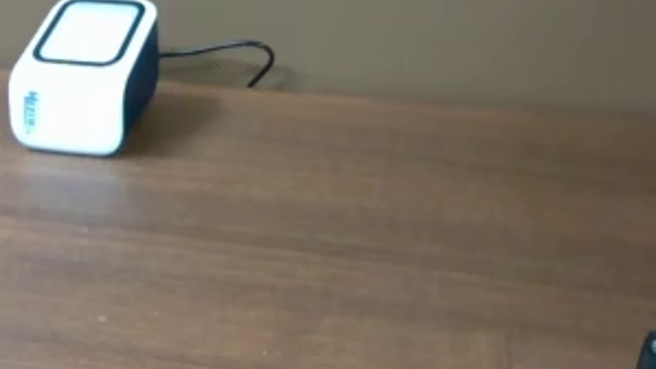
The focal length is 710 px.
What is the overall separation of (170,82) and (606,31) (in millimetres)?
383

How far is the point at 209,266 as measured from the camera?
1.364ft

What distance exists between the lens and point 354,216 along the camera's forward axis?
0.47 m

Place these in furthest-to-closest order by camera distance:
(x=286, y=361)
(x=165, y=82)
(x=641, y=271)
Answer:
(x=165, y=82)
(x=641, y=271)
(x=286, y=361)

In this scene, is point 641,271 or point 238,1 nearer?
point 641,271

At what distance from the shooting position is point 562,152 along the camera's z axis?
553 millimetres

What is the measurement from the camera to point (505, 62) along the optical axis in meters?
0.61

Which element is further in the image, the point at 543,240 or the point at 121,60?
the point at 121,60

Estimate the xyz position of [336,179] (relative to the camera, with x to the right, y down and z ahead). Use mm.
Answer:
(5, -5, 506)

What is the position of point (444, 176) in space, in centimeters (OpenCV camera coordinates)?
(8.2, -0.7, 51.6)

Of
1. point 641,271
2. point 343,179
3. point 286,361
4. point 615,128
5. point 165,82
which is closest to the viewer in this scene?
point 286,361

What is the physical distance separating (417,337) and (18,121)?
1.076ft

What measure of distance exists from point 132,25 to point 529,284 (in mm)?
341

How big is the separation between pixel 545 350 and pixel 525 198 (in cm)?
14.4

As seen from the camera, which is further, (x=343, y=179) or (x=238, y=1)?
(x=238, y=1)

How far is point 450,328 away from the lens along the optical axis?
0.38 m

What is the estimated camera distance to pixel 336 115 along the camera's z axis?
594 millimetres

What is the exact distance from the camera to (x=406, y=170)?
20.47 inches

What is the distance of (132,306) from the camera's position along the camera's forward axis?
38.5cm

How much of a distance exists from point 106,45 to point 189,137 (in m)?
0.09

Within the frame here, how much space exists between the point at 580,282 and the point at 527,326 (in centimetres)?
5.4

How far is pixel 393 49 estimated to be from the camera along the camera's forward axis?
0.61 m

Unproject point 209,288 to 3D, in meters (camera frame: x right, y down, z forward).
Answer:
(-0.066, 0.057, 0.401)
